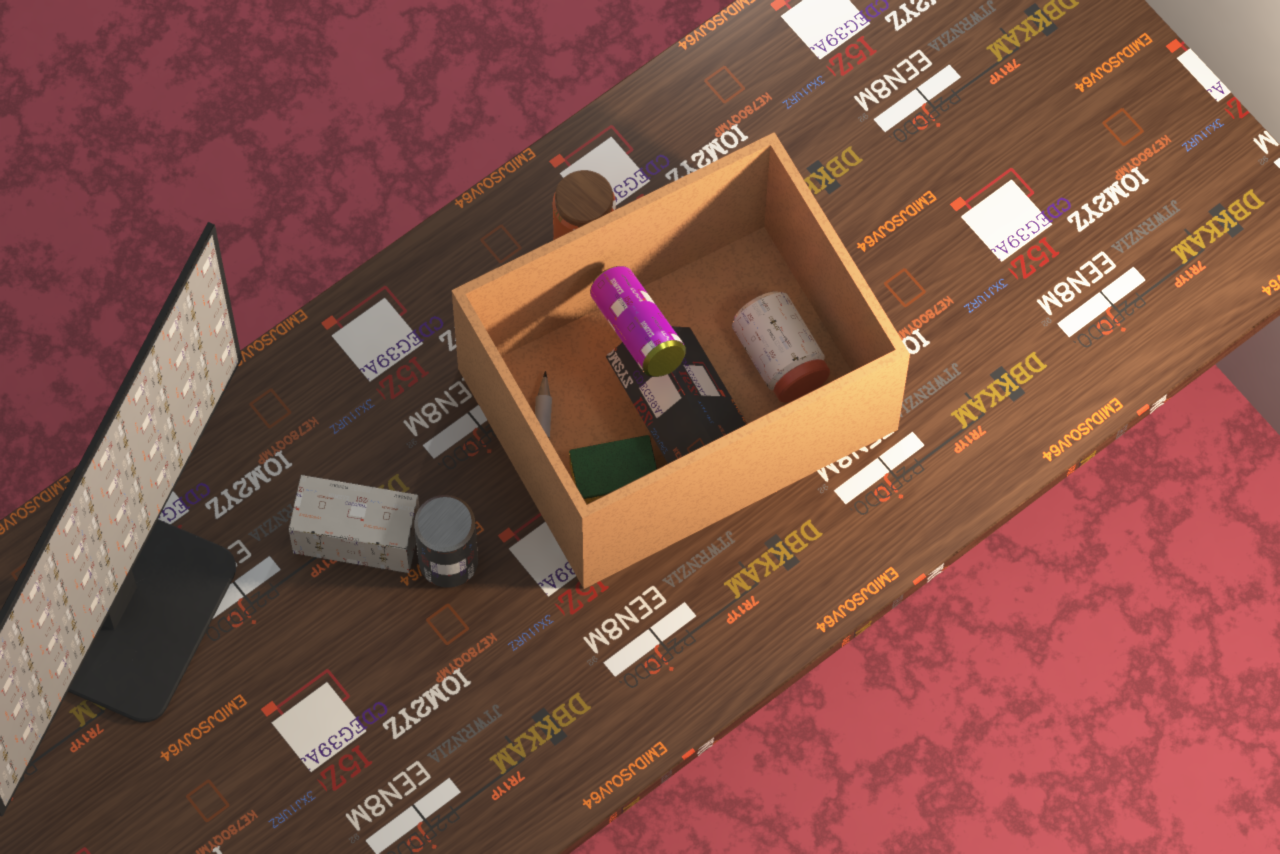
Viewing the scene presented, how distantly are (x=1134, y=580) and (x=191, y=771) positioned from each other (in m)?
1.363

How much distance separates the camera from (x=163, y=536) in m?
4.883

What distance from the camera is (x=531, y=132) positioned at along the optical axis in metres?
5.789

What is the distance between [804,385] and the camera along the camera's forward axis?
4919 millimetres

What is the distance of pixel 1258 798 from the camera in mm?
5453

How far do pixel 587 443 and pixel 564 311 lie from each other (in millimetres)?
152

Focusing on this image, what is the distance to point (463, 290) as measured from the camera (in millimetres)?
4767

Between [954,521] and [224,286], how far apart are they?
864mm

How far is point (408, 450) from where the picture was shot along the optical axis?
194.25 inches

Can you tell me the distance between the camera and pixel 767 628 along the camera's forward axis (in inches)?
191.23

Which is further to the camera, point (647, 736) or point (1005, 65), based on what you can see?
point (1005, 65)

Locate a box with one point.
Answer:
[354,524]

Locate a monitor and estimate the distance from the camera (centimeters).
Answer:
(109, 544), 463.6 centimeters

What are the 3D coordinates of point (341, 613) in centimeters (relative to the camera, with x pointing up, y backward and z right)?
(-20.6, -486.1, -32.9)

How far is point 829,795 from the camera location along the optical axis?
5451 mm

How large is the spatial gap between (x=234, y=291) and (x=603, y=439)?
3.032 feet

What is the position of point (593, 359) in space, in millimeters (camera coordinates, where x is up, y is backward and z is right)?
(76, -4973, -53)
